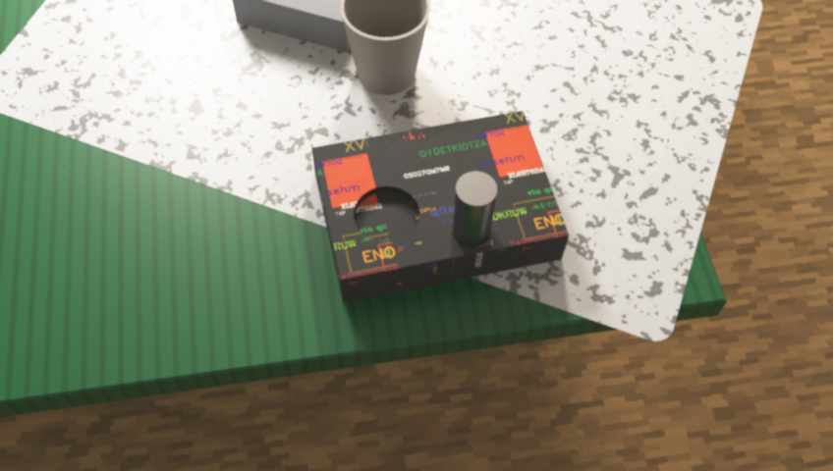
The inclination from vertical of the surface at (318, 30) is 0 deg.
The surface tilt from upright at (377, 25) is 8 deg.
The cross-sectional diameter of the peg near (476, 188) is 31 millimetres.
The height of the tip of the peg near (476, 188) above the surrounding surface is 62 millimetres.
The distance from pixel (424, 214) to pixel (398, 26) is 215 millimetres.
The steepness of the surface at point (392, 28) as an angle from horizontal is 82 deg.
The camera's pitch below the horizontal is 59 deg.
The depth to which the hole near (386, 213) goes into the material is 9 millimetres.
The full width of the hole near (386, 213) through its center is 55 millimetres.
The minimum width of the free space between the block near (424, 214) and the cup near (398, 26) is 68 millimetres.
